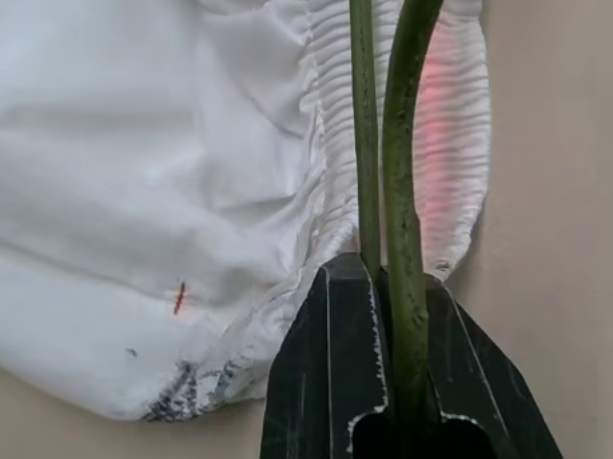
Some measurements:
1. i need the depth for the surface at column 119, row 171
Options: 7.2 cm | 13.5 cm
13.5 cm
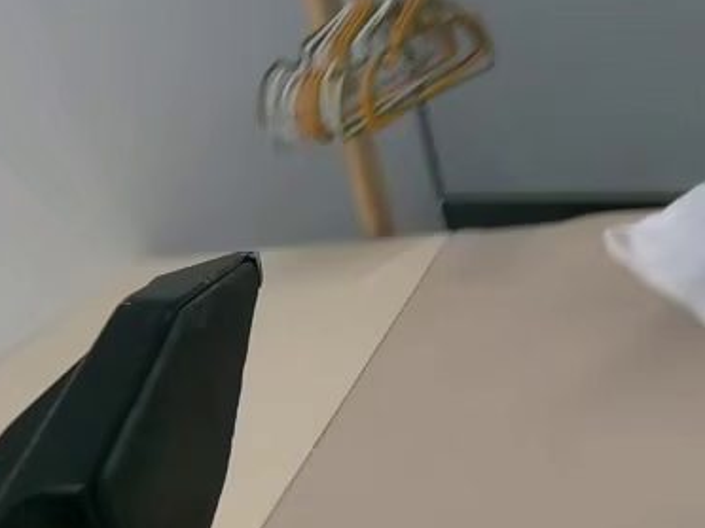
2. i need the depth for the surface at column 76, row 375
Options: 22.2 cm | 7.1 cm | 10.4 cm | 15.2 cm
7.1 cm
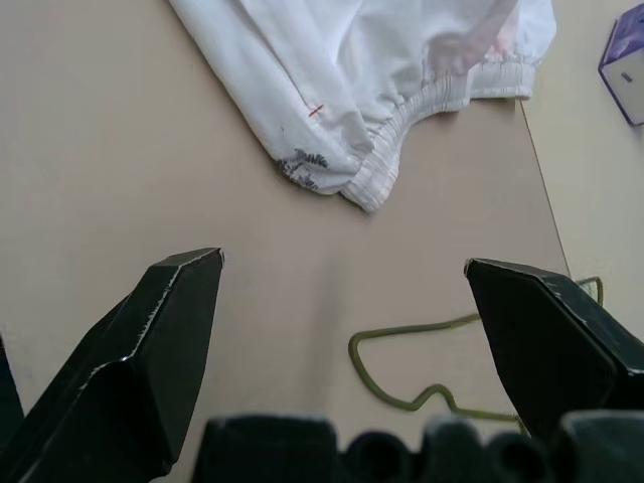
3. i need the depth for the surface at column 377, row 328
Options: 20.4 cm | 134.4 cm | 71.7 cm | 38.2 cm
20.4 cm
